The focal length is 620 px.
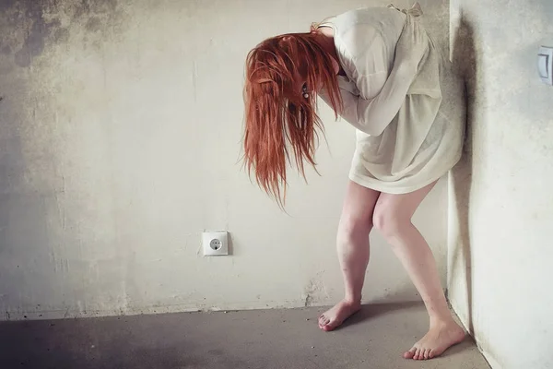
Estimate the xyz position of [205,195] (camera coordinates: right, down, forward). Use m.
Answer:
(-0.23, 0.03, 2.04)

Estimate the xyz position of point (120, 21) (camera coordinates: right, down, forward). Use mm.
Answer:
(-486, -507, 1938)

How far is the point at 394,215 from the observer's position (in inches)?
68.7

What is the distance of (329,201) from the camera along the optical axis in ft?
6.67

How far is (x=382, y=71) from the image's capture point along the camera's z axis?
5.13 ft

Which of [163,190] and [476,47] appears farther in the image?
[163,190]

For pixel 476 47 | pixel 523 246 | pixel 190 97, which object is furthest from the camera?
pixel 190 97

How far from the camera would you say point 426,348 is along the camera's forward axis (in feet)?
5.67

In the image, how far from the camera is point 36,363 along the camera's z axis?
1.80 m

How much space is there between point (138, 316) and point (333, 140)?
87 cm

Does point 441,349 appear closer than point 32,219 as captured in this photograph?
Yes

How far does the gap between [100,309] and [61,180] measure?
0.45 m

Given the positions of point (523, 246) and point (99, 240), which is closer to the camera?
point (523, 246)

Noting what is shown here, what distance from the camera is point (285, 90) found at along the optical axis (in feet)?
4.76

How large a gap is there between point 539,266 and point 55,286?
60.0 inches

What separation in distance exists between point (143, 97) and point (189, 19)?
0.28 meters

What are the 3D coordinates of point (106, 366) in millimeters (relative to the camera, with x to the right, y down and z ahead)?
(-480, 514, 1758)

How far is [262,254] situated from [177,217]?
307mm

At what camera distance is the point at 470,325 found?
5.94 ft

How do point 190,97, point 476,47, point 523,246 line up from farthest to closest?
1. point 190,97
2. point 476,47
3. point 523,246

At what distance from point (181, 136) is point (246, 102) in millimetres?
571

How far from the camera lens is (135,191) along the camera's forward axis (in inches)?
80.4

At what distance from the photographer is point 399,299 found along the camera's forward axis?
2082 millimetres
